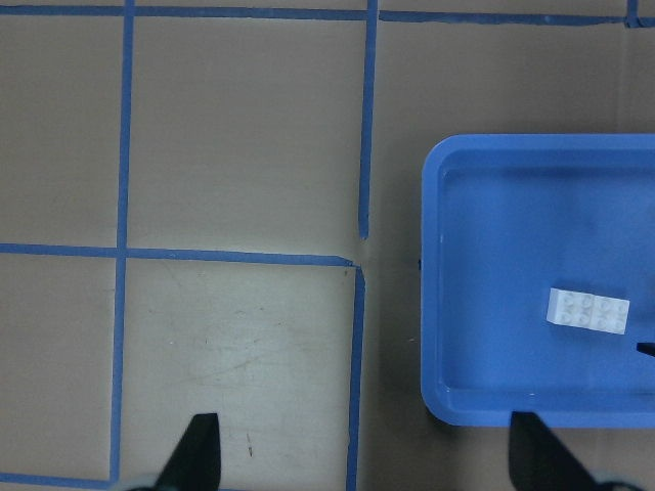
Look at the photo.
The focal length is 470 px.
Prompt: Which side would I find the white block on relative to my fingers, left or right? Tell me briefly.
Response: Easy: right.

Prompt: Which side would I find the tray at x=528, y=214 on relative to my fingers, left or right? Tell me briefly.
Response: Easy: right.

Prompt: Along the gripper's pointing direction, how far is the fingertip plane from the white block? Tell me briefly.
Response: About 0.275 meters along the axis.

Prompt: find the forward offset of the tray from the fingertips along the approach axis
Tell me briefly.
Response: 0.304 meters more.

